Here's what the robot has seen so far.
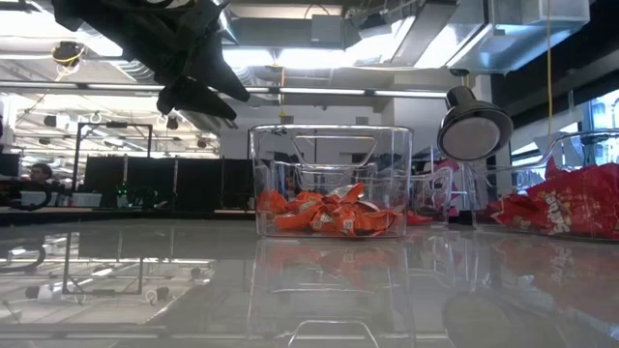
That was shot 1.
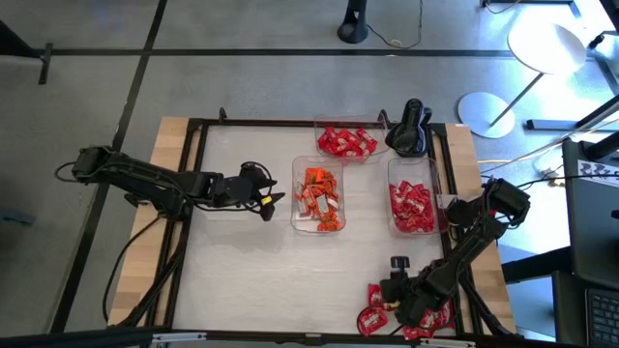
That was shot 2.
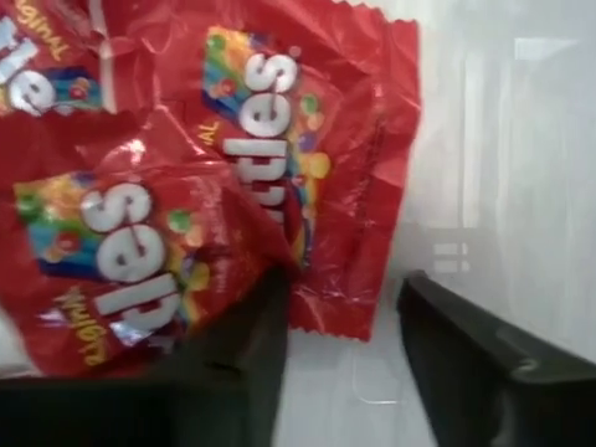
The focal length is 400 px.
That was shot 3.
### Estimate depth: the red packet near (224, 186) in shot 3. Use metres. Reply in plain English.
Relative to the camera, the red packet near (224, 186) in shot 3 sits at a depth of 0.090 m.

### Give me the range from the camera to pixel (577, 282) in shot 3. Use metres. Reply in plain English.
Seen from the camera, pixel (577, 282) in shot 3 lies at a depth of 0.102 m.

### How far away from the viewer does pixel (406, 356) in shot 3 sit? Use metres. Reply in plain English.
In camera coordinates, pixel (406, 356) in shot 3 has a depth of 0.100 m.

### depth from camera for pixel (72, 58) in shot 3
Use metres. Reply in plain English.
The camera sees pixel (72, 58) in shot 3 at a depth of 0.088 m.

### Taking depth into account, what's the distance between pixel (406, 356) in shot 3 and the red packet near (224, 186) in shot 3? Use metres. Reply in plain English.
The direct distance between pixel (406, 356) in shot 3 and the red packet near (224, 186) in shot 3 works out to 0.061 m.

